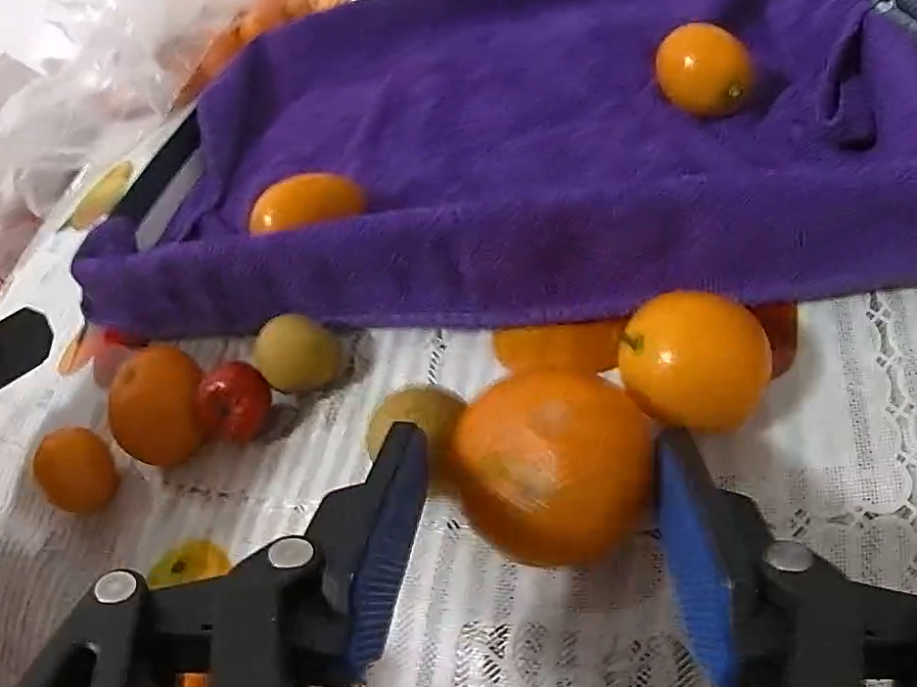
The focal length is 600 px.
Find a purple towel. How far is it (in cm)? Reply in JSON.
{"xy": [526, 129], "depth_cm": 22.5}
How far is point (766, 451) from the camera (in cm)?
12.6
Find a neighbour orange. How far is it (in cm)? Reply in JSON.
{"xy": [693, 359], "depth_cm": 11.5}
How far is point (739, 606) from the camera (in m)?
0.069
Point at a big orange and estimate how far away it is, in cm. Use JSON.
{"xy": [553, 468], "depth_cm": 10.5}
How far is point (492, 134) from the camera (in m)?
0.230
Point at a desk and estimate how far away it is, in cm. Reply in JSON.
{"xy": [916, 452], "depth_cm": 11.2}
